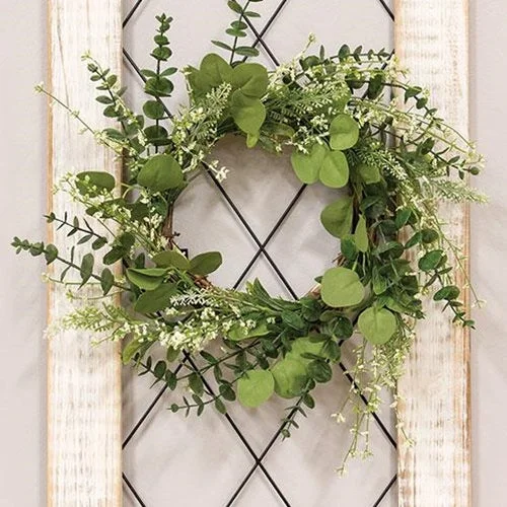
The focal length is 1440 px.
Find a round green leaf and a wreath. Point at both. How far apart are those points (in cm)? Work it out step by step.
Round green leaf: at (160, 173), depth ≈ 130.6 cm
Wreath: at (324, 150), depth ≈ 132.7 cm
Gap across the image ≈ 15.2 cm
Depth gap = 132.7 - 130.6 = 2.1 cm
Distance = sqrt(gap across the image^2 + depth gap^2) = sqrt(15.2^2 + 2.1^2) = 15.3 cm
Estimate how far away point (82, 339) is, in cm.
137.2
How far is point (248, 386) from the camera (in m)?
1.33
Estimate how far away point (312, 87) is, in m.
1.33
